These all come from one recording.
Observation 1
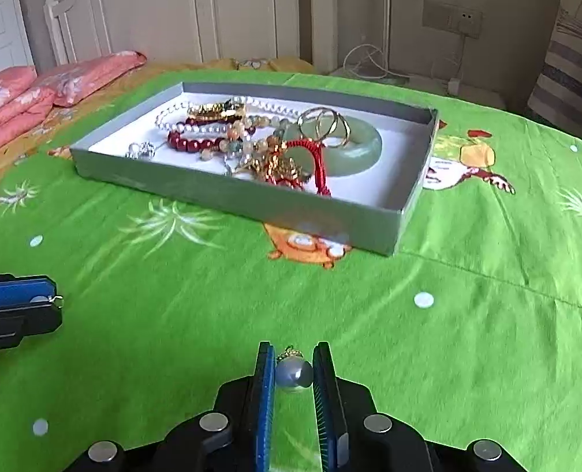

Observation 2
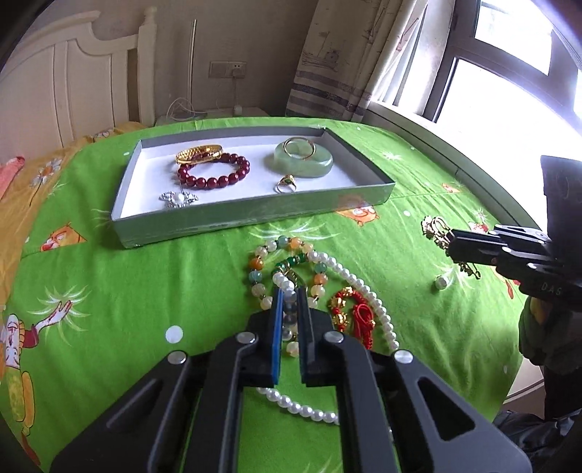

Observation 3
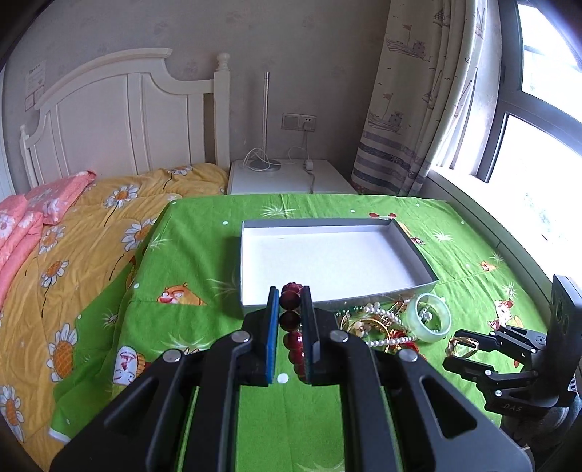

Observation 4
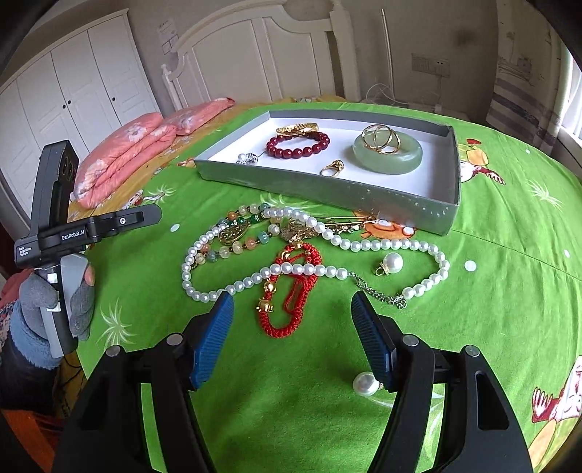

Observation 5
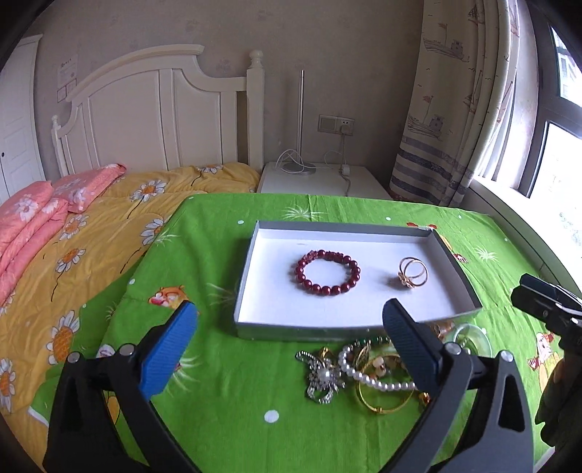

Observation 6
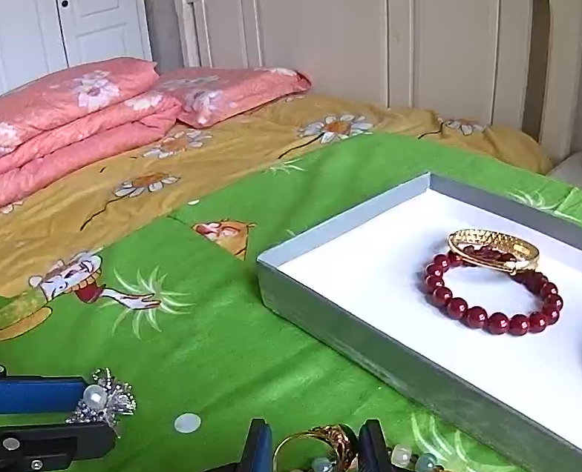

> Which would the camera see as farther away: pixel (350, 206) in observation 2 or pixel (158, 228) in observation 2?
Pixel (350, 206) in observation 2
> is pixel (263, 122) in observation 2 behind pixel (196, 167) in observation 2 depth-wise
Yes
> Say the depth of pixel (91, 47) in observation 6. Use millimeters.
1946 mm
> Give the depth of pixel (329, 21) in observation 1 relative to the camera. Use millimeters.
954 mm
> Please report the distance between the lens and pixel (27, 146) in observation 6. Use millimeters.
1014 mm
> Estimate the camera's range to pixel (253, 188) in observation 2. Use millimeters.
230 mm
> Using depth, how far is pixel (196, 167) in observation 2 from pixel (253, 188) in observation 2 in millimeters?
80 mm
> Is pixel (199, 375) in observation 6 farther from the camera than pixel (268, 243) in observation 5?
No
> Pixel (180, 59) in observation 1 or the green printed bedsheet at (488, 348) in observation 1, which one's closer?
The green printed bedsheet at (488, 348) in observation 1
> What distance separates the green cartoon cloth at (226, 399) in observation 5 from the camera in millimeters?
155 mm
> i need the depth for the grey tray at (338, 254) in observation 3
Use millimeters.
364 mm
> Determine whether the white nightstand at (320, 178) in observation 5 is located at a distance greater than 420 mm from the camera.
Yes
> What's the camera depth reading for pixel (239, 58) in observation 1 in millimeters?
1160 mm
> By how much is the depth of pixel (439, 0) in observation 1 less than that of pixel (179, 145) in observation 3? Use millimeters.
136 mm
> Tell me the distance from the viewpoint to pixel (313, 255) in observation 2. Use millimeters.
178 mm
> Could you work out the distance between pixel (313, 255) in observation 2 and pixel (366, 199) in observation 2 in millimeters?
106 mm
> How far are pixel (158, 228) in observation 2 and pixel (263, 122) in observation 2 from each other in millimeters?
323 mm
